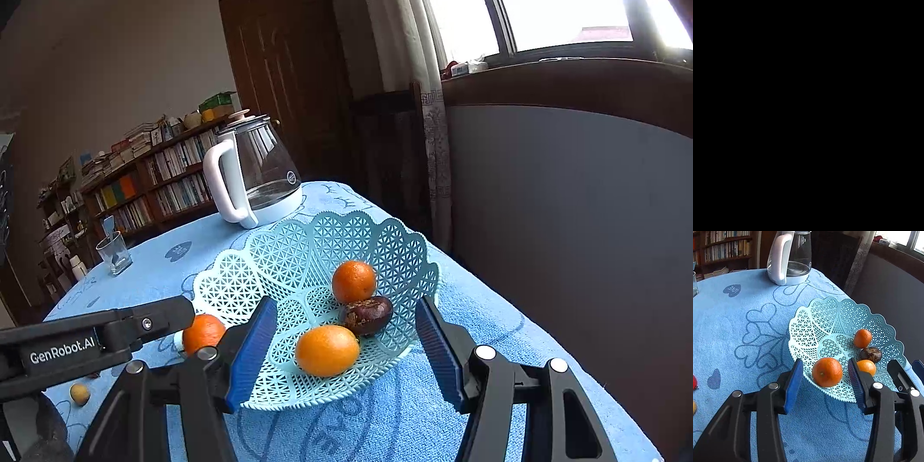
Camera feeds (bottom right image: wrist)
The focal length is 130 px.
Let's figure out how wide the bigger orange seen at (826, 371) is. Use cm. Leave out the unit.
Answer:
3.5
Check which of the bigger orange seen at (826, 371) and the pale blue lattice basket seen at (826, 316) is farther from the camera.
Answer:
pale blue lattice basket
